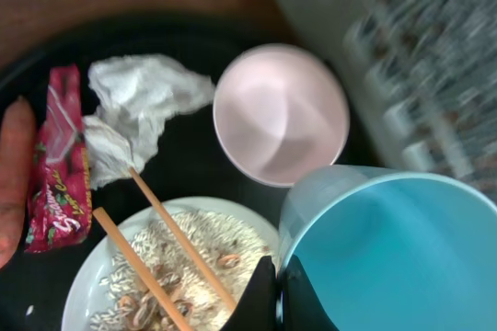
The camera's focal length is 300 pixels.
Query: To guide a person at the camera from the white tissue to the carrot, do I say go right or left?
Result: left
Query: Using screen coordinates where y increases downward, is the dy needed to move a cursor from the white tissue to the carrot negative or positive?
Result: positive
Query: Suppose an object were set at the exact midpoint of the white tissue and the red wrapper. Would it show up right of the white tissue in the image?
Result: no
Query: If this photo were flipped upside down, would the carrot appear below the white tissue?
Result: no
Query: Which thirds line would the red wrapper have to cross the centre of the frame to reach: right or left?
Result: right
